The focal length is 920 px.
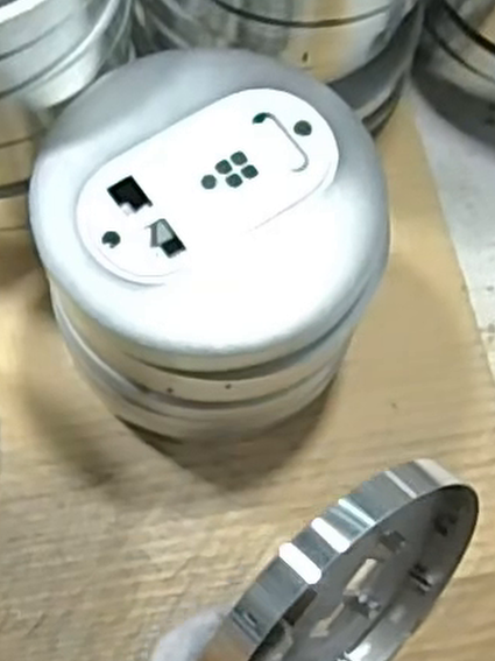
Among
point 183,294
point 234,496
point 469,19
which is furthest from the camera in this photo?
point 469,19

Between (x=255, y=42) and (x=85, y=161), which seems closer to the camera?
(x=85, y=161)

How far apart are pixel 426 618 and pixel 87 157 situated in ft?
0.804

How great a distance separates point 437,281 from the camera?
0.473 metres

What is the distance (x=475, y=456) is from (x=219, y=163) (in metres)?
0.189

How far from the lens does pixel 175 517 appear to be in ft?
1.373

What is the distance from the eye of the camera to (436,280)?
47.3 centimetres

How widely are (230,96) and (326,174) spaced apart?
5.2cm

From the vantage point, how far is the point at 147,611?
0.401m

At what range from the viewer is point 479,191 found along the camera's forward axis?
1.644ft

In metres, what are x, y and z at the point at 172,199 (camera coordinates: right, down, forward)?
(-0.028, -0.049, 0.354)

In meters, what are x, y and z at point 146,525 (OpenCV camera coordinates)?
(-0.047, 0.090, 0.416)

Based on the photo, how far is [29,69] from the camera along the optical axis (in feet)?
1.217

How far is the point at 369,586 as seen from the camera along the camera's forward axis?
0.382m

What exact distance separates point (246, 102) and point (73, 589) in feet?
0.727

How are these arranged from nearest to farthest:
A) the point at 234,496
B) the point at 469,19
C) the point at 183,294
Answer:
the point at 183,294, the point at 234,496, the point at 469,19

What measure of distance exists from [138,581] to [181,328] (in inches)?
5.26

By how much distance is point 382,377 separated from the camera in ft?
1.481

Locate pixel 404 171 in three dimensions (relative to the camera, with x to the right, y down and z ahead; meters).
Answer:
(0.082, -0.082, 0.501)

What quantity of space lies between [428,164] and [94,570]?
0.271 metres

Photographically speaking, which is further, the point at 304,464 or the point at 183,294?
the point at 304,464

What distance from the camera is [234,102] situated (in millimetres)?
376

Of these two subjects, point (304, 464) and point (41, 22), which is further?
point (304, 464)
